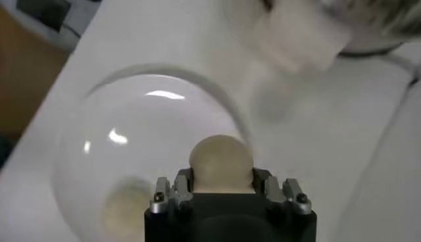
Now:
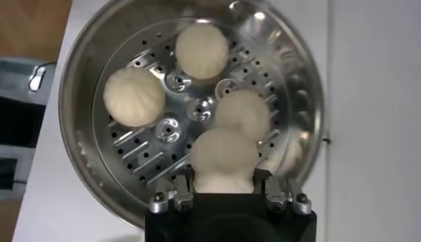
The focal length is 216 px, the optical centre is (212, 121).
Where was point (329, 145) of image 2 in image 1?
[412, 88]
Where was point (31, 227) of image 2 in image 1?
[109, 22]
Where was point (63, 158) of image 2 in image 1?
out of view
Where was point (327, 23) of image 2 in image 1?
out of view
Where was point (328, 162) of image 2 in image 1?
[402, 103]
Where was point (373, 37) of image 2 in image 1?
out of view
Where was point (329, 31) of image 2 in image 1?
out of view
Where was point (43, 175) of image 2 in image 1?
out of view
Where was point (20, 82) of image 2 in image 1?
out of view
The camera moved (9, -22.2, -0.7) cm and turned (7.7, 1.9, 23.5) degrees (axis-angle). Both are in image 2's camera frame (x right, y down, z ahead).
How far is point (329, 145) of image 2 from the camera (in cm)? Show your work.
Same point in image 1: (412, 88)
Lens distortion: small
With the camera's turn undone = (412, 88) rotated by (-7.7, -1.9, -23.5) degrees = (371, 46)
Shift in y = 46 - 145 = -99 px
Pixels from centre = 46 - 121 = -75 px
Depth = (focal length × move down - pixels from centre × move ahead) / shift = (216 × (-22.2) - (-75) × (-0.7)) / (-99) = (-4795.2 - 52.5) / (-99) = -4847.7 / (-99) = 49.0 cm
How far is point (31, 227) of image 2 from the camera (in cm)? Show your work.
Same point in image 1: (109, 22)
Lens distortion: small
With the camera's turn undone = (109, 22) rotated by (-7.7, -1.9, -23.5) degrees = (79, 102)
Shift in y = 102 - 227 = -125 px
Pixels from centre = 102 - 121 = -19 px
Depth = (focal length × move down - pixels from centre × move ahead) / shift = (216 × (-22.2) - (-19) × (-0.7)) / (-125) = (-4795.2 - 13.3) / (-125) = -4808.5 / (-125) = 38.5 cm
